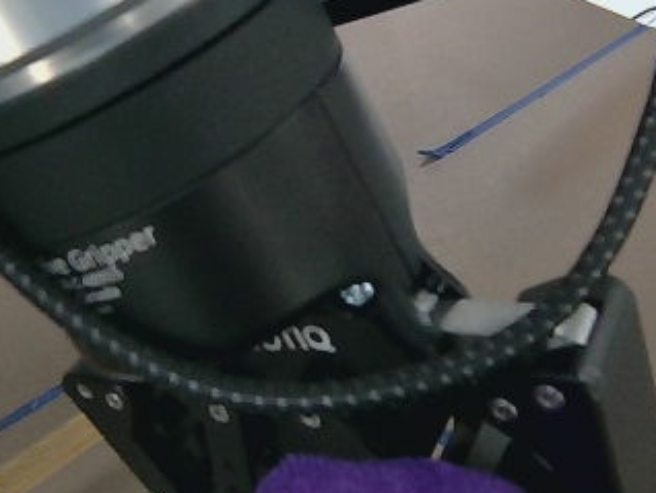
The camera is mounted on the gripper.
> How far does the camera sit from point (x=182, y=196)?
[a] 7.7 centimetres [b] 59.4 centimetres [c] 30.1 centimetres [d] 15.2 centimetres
[d] 15.2 centimetres
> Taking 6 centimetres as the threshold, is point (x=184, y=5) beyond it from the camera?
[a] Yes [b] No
[a] Yes
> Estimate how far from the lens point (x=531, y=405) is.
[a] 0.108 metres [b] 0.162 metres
[b] 0.162 metres
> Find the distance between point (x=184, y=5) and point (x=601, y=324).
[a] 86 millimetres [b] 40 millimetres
[a] 86 millimetres
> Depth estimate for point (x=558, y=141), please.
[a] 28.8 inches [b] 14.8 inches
[a] 28.8 inches
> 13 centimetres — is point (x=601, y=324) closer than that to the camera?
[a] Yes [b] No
[b] No
